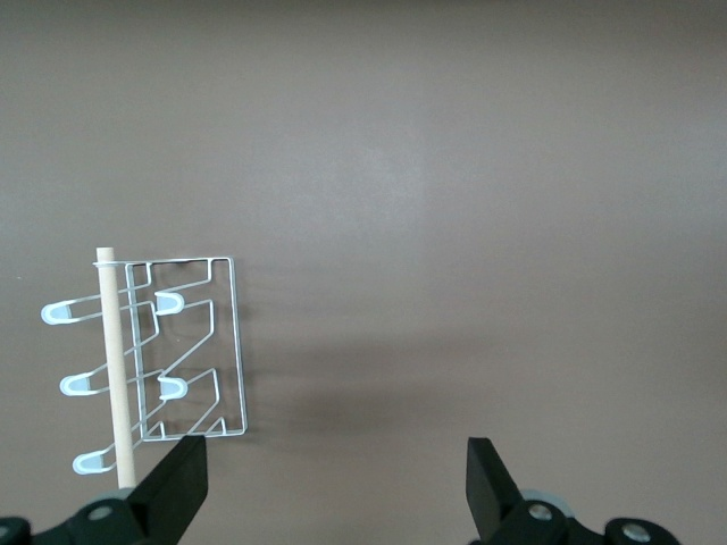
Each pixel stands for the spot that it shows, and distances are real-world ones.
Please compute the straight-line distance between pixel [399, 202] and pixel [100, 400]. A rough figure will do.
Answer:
About 461mm apart.
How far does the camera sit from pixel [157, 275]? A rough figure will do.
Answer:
About 553mm.
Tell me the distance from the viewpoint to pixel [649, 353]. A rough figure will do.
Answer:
The camera is 574mm from pixel [649, 353].
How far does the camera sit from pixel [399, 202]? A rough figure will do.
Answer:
Looks like 554mm.
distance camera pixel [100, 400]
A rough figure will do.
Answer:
That's 564mm.
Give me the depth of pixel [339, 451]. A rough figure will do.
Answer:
It's about 575mm away.
